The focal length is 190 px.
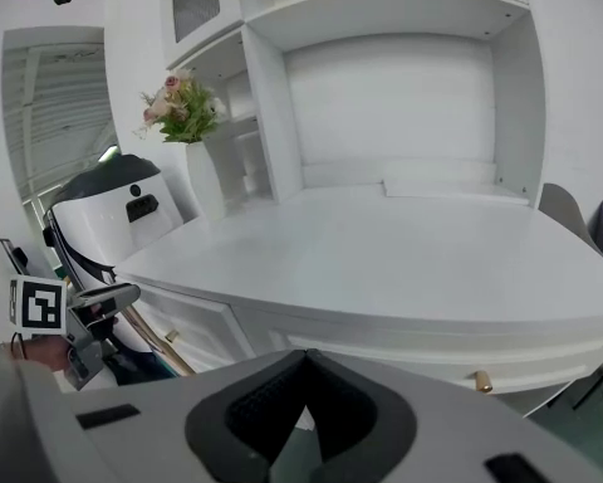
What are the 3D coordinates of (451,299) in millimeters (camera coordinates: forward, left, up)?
(138, -134, -50)

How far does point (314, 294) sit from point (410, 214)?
26.5cm

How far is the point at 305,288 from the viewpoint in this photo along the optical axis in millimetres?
188

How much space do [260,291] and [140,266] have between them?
0.320 meters

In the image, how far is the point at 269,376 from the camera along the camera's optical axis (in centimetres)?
7.2

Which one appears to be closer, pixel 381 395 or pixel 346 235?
pixel 381 395

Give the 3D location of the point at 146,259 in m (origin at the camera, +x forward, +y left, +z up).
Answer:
(0.353, 0.342, -0.033)

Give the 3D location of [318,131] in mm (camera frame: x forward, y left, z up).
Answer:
(636, -58, 393)

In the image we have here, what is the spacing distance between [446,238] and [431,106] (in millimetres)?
534

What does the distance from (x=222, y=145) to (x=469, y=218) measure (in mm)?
796

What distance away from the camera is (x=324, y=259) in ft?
0.762

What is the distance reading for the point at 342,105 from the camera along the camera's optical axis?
571 millimetres

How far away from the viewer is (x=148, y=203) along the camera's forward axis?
70.9cm

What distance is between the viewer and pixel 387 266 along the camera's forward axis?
199 mm

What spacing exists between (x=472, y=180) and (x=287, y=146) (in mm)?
631

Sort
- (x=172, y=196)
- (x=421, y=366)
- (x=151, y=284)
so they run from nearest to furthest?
(x=421, y=366), (x=151, y=284), (x=172, y=196)

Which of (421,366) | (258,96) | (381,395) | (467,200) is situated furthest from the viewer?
(258,96)

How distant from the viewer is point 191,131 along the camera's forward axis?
0.388 meters

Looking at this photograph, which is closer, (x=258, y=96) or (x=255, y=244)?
(x=255, y=244)

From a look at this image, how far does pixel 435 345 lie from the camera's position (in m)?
0.138

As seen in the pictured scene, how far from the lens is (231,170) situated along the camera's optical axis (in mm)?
732

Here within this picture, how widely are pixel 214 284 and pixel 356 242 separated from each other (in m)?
0.197

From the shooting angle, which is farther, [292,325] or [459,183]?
[459,183]
